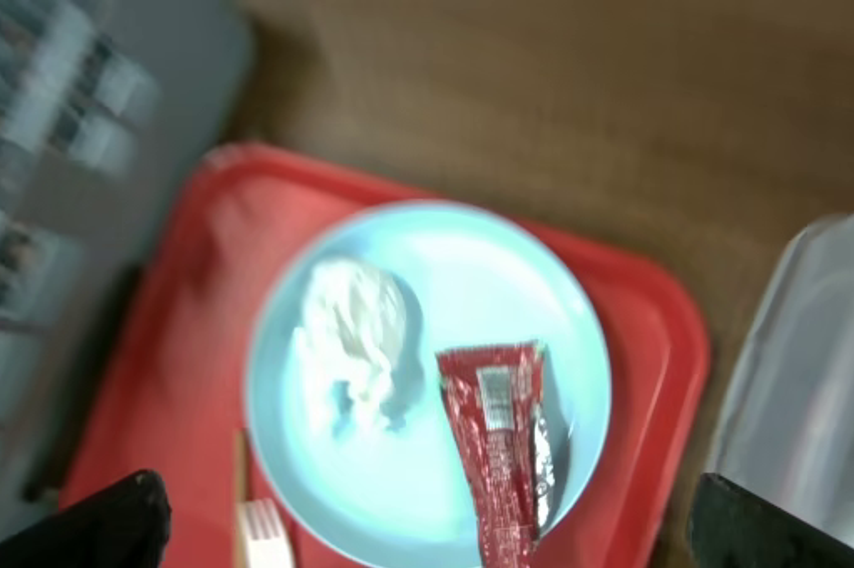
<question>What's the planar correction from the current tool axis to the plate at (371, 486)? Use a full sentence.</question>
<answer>The in-plane displacement from the gripper axis to the plate at (371, 486) amounts to 1.2 in left and 5.4 in down.</answer>
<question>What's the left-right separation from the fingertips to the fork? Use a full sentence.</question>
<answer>Measured left/right from the fingertips, the fork sits 3.4 in left.</answer>
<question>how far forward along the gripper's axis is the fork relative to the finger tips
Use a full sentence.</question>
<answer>The approach-axis offset between the TCP and the fork is 5.3 in.</answer>
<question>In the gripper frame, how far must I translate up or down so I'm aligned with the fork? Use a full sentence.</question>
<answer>The gripper's vertical error to the fork, expressed in its own frame, is 6.7 in down.</answer>
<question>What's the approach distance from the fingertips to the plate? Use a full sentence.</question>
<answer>The gripper's remaining advance to be level with the plate is 5.8 in.</answer>
